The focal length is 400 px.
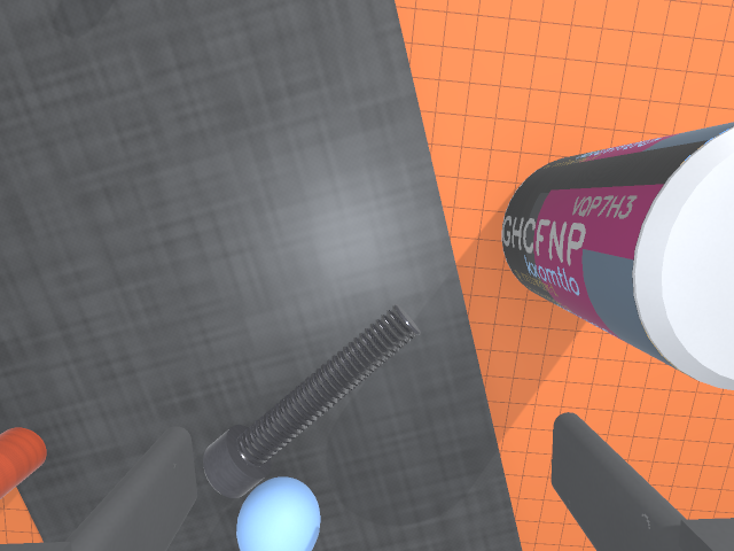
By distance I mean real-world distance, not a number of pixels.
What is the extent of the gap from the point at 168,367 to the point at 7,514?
0.138m

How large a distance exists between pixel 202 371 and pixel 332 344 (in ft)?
0.235

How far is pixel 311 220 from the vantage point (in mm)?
204

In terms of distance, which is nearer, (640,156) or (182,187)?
(640,156)

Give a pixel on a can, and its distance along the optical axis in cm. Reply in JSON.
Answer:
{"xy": [638, 245], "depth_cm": 10.5}

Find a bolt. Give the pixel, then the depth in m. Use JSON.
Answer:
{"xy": [303, 406], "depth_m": 0.197}

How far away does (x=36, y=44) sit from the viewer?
0.187 meters

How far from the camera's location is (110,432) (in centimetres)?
22.4

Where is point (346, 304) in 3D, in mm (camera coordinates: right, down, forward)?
(-11, 15, 212)

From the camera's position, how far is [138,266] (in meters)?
0.207

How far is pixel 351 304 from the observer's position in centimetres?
21.2

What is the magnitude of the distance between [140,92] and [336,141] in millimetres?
96

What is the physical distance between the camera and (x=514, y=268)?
200mm

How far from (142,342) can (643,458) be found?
290mm

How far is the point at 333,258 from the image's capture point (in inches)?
8.18

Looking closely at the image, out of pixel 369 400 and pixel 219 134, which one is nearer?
pixel 219 134

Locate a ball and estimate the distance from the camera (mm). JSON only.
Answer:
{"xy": [279, 517], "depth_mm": 194}

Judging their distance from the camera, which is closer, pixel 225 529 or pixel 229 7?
pixel 229 7

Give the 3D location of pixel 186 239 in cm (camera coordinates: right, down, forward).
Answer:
(-9.2, -1.8, 20.5)

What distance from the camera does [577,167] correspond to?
158 mm
